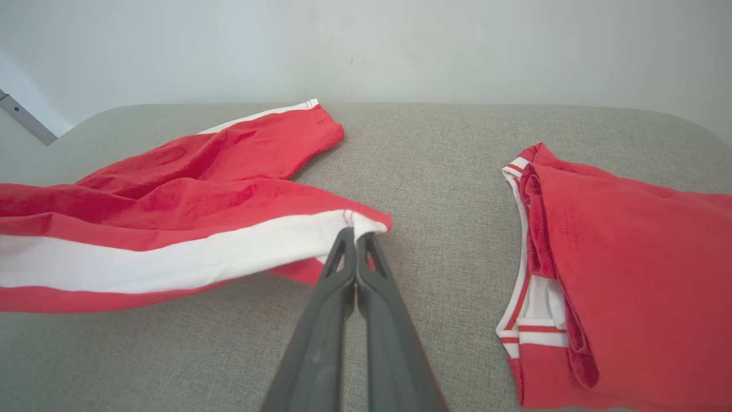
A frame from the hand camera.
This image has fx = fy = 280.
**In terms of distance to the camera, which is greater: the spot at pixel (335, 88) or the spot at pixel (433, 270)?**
the spot at pixel (335, 88)

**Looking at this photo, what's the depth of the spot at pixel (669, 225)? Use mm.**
166 mm

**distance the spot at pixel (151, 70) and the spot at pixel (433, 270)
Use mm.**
818 mm

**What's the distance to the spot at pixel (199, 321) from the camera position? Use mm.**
220 mm

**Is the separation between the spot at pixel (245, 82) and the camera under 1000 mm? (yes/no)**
yes

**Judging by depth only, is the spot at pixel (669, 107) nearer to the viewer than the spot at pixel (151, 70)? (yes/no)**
yes

